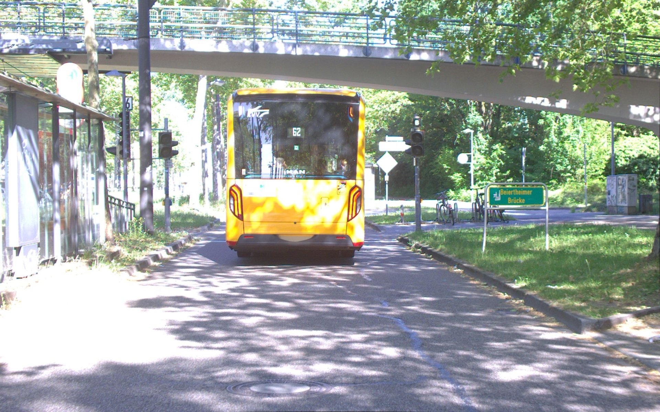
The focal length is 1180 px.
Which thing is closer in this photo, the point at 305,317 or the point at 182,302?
the point at 305,317

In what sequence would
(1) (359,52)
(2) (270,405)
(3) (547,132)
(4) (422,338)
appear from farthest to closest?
(3) (547,132) > (1) (359,52) > (4) (422,338) > (2) (270,405)

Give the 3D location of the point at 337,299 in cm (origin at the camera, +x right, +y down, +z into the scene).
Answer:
(13, 127, 1534)

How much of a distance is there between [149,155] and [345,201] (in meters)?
14.8

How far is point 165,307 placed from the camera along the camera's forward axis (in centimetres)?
1444

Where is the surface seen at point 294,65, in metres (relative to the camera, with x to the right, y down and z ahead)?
(-1.03, -4.15, 35.87)

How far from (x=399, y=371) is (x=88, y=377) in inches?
96.6

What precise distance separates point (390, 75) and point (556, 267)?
1976 centimetres

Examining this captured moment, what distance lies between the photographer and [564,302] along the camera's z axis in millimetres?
13364

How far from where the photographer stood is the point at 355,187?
20.8 meters

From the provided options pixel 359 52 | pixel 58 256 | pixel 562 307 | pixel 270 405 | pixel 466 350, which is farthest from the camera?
pixel 359 52

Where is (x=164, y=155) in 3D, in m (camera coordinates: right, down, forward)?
(-4.77, -1.34, 34.43)

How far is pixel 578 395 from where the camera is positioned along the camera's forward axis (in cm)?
846

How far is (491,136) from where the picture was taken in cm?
7797

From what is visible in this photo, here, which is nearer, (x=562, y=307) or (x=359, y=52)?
(x=562, y=307)

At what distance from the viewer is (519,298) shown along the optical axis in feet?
50.6

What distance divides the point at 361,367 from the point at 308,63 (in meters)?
26.8

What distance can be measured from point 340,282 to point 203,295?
2.71 m

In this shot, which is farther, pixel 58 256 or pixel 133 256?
pixel 133 256

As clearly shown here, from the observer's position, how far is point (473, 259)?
2102 centimetres

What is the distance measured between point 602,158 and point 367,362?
6250cm

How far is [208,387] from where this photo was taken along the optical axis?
29.1 feet

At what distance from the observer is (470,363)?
9.92m
